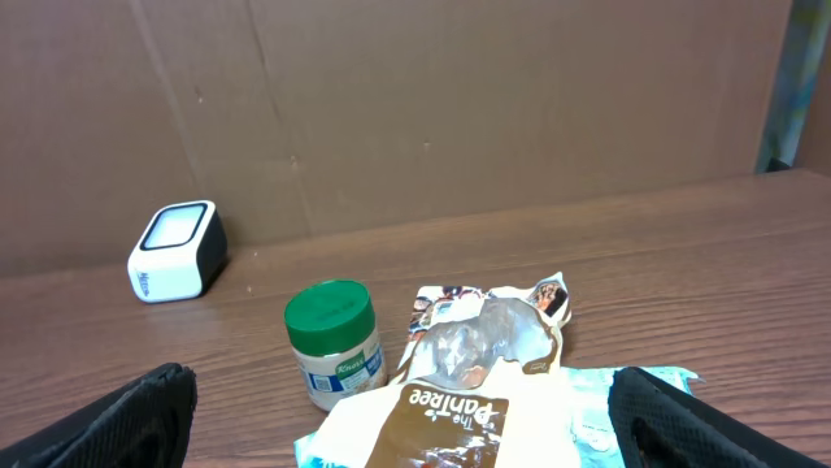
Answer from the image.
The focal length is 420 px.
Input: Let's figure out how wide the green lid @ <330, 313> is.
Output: 6.2 cm
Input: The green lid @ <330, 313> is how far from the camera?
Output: 30.3 cm
